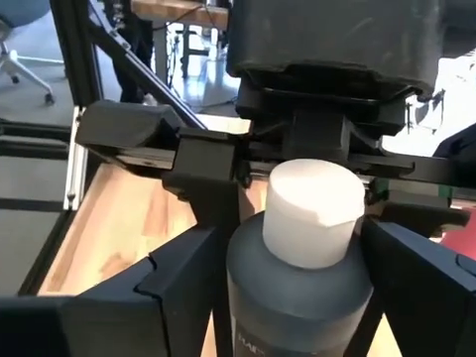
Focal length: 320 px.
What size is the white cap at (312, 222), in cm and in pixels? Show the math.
Actual span ≈ 3.3 cm
Edge pixels: (307, 268), (320, 161)
Span in pixels = sqrt((320 - 307)^2 + (268 - 161)^2) = 108 px
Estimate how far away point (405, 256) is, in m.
0.08
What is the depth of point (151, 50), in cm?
148.8
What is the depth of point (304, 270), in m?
0.09
